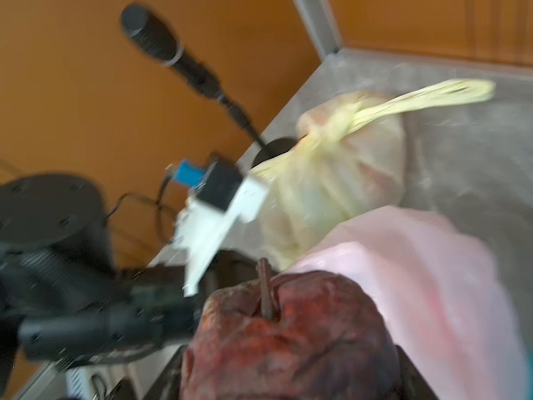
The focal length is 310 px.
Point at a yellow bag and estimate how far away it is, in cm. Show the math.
Position in the image: (337, 177)
Endpoints: (339, 96), (399, 200)
Size in pixels = sqrt((399 - 339)^2 + (200 - 96)^2) = 120 px
True size ≈ 16.0 cm
Depth = focal length * true size / size in pixels = 310 * 16.0 / 120 = 41.3 cm
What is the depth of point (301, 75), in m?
0.74
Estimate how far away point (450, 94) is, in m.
0.35
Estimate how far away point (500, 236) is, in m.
0.36
